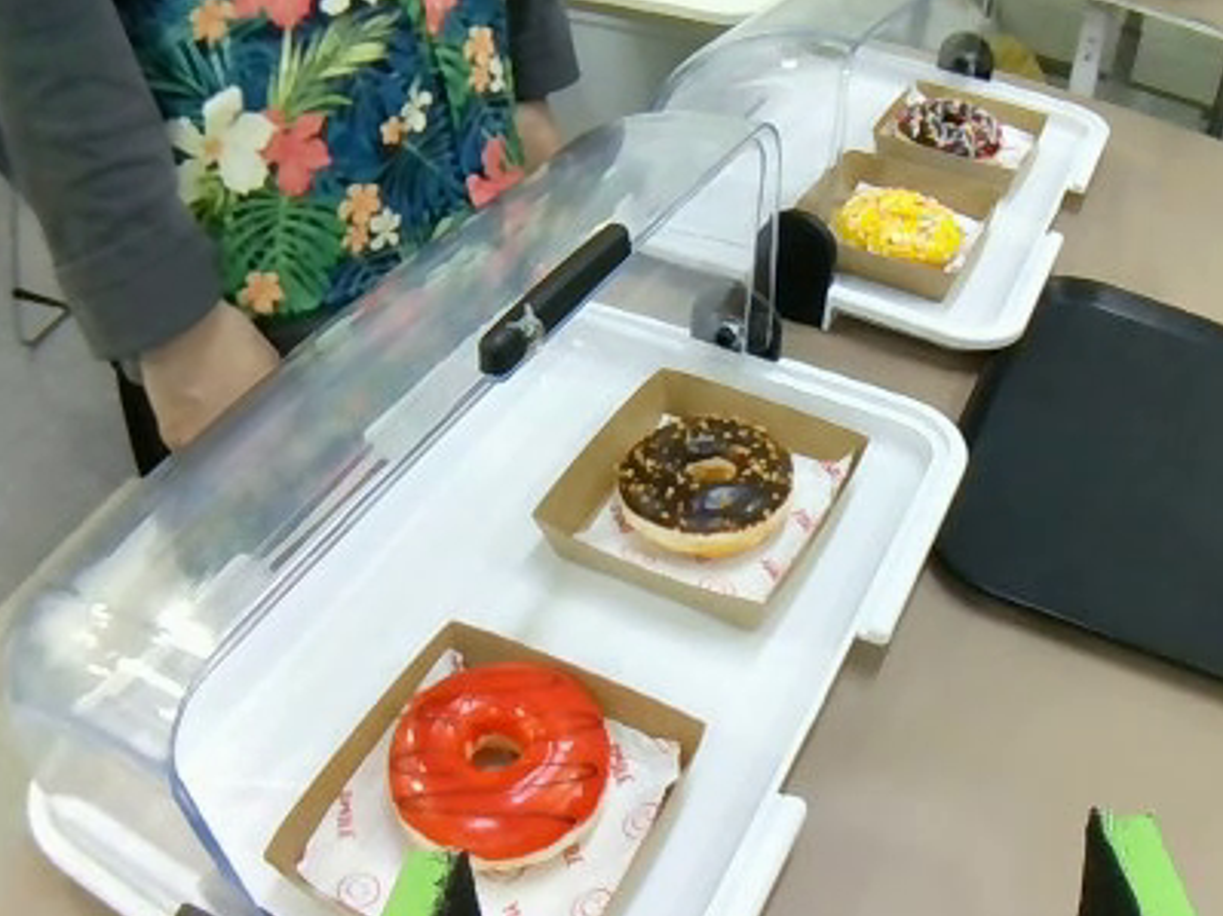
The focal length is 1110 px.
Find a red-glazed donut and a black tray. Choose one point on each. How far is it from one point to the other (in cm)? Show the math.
Red-glazed donut: pixel (498, 767), depth ≈ 45.4 cm
Black tray: pixel (1160, 494), depth ≈ 64.3 cm
Difference across the image ≈ 38.1 cm
Depth difference = 64.3 − 45.4 = 18.9 cm
Distance = √(difference across the image² + depth difference²) = √(38.1² + 18.9²) = 42.5 cm
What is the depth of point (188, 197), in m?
0.567
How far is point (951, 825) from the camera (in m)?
0.476
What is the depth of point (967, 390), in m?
0.702
